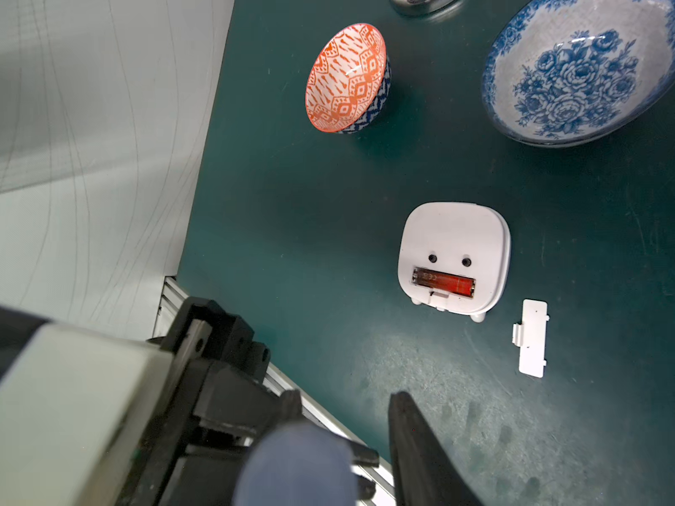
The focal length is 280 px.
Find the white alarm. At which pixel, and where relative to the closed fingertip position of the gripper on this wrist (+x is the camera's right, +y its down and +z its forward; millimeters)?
[452,236], offset (104, -63, 161)

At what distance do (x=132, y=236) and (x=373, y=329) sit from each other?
56.1 cm

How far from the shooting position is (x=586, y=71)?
0.23 meters

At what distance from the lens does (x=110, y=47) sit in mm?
497

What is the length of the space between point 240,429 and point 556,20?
0.34m

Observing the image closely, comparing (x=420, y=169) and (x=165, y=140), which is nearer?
(x=420, y=169)

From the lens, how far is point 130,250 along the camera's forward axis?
0.61 m

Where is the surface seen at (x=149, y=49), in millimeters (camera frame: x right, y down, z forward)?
(-364, -366, 540)

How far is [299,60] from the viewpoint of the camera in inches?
18.42

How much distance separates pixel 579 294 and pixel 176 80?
738 millimetres

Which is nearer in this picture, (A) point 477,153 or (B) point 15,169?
(A) point 477,153

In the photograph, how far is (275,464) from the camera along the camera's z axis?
6.5 centimetres

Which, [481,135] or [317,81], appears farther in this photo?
[317,81]

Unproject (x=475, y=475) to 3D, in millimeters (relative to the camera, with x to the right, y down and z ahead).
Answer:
(122, 184, 256)

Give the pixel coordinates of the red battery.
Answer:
(444,283)

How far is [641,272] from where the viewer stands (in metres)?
0.21

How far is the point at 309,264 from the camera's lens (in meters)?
0.40

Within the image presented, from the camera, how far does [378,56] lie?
304mm

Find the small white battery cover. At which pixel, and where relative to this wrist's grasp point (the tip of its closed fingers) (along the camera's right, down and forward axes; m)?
(531, 337), offset (0.164, 0.018, 0.146)

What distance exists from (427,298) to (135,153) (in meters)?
0.62
